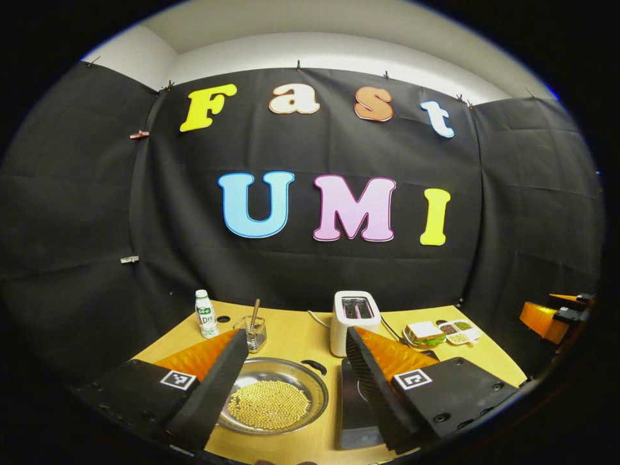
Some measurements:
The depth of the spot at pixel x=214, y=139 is eighty-two centimetres.
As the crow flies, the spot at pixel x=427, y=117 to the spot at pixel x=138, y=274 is one hundred seventy-two centimetres.
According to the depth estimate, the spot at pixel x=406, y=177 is eighty-four centimetres from the camera.
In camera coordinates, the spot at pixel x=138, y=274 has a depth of seventy-five centimetres.
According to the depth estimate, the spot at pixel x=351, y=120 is eighty-one centimetres from the camera.
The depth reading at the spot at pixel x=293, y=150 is eighty-three centimetres.
